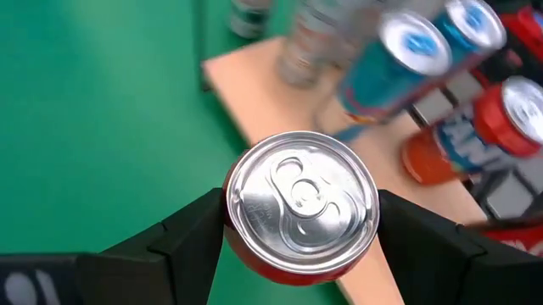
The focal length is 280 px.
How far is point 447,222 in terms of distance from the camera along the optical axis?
7.7cm

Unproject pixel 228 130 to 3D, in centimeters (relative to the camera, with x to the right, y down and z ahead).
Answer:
(-5.5, -2.8, 32.5)

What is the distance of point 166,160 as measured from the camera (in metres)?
0.291

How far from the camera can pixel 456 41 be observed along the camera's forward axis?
20.3cm

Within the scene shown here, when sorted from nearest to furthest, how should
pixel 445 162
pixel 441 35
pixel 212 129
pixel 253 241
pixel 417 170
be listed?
pixel 253 241 → pixel 441 35 → pixel 445 162 → pixel 417 170 → pixel 212 129

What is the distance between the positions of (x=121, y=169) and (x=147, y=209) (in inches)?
1.96

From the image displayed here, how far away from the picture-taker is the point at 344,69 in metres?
0.343

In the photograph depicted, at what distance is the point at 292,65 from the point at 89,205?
0.238 m

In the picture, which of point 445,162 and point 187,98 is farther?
point 187,98

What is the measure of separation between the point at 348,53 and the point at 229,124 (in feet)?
0.523

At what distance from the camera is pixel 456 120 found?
228 mm

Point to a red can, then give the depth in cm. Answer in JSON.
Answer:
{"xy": [302, 203], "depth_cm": 9.4}

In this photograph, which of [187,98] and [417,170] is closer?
[417,170]

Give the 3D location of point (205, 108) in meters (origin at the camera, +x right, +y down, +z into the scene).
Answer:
(-0.083, -0.056, 0.328)

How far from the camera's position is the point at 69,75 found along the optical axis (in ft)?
0.976

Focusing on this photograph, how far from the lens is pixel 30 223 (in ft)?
0.780

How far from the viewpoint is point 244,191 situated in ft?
0.315

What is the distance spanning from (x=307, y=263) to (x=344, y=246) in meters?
0.013
